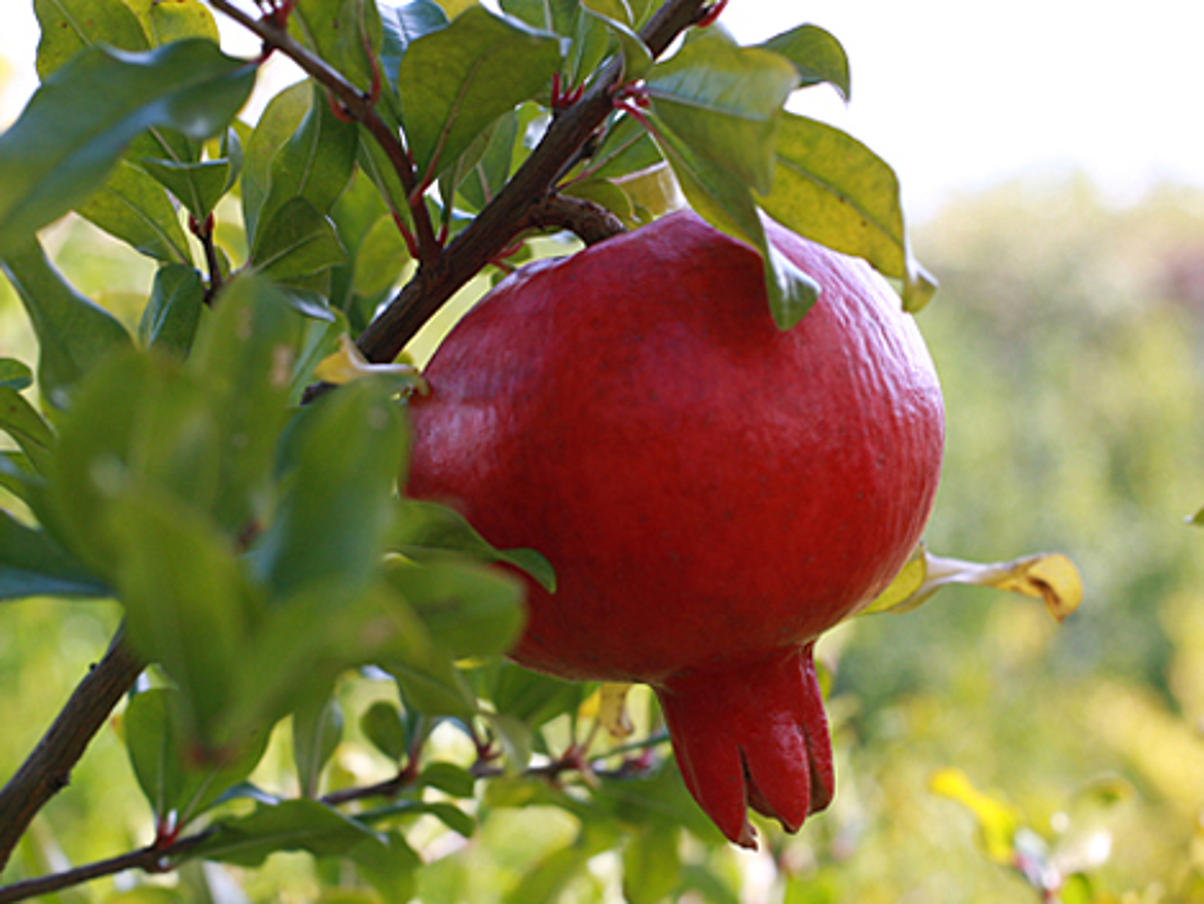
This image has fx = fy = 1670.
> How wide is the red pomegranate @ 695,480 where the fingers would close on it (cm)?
10.1 centimetres
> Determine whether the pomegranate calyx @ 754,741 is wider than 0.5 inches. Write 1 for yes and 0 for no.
1
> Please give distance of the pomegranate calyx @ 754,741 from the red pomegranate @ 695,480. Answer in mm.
61 millimetres
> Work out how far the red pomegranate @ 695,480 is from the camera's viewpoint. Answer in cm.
26.7 centimetres
